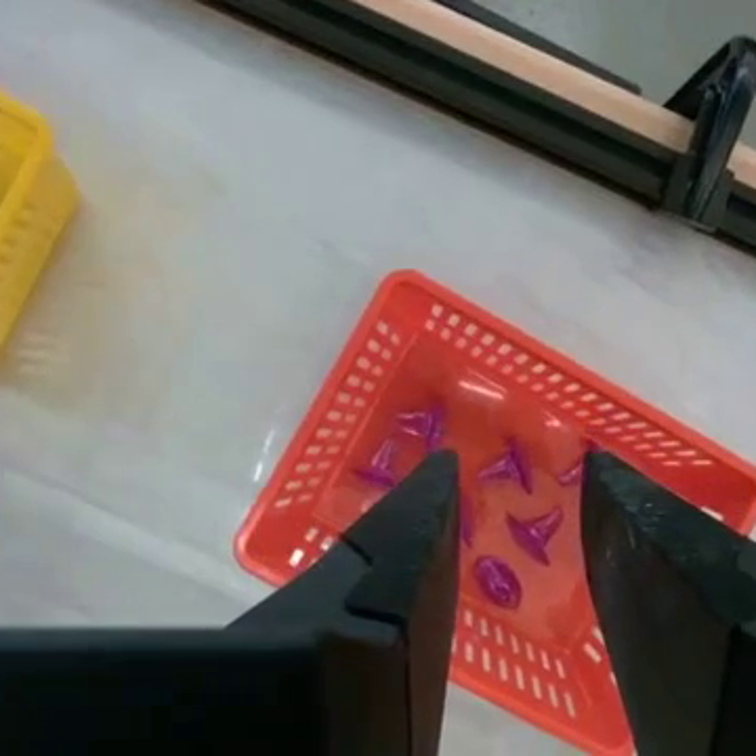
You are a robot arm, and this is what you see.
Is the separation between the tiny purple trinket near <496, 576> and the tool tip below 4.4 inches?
no

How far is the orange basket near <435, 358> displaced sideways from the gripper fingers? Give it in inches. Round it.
left 1 inch

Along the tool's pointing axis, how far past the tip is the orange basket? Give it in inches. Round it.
roughly 7 inches

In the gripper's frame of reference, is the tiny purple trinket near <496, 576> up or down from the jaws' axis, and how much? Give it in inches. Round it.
down 5 inches

